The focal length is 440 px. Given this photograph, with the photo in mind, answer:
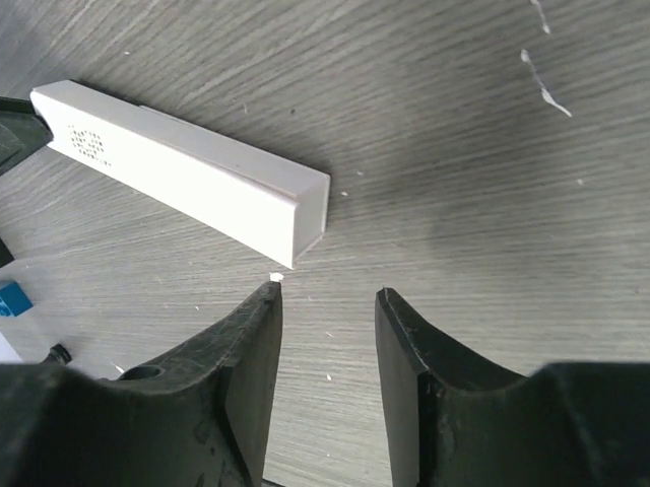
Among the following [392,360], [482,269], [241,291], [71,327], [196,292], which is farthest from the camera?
[71,327]

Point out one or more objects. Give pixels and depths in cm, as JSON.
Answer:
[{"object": "small black knob", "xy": [57, 353], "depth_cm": 47.5}, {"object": "blue brick", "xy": [3, 299], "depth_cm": 44.2}]

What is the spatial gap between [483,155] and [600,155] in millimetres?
31

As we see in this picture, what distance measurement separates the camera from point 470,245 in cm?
14.8

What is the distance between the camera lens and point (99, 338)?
0.401 meters

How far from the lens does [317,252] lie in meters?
0.191

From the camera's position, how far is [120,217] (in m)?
0.268

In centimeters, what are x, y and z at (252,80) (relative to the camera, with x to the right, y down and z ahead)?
(-2.7, -6.1, 16.4)

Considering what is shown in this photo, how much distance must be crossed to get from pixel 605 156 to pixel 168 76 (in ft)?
0.541

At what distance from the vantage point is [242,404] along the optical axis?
3.40 inches

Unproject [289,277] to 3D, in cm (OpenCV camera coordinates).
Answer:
(-1.6, 1.6, 20.9)

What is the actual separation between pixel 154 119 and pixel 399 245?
0.117 m

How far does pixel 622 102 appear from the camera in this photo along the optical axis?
4.15 inches

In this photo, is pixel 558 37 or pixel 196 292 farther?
pixel 196 292

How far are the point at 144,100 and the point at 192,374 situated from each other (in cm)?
16.6

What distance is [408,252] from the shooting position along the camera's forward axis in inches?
6.45

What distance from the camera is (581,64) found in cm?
10.6
